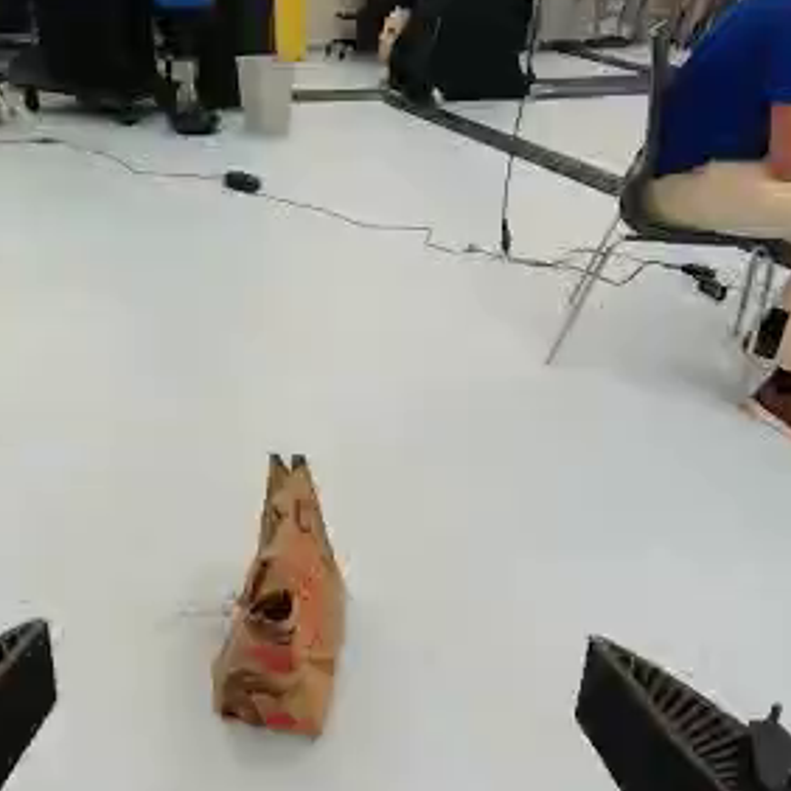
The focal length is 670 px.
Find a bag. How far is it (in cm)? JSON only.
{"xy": [279, 660], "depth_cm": 98.7}
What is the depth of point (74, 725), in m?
1.101
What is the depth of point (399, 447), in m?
1.710
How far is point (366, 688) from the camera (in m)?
1.164
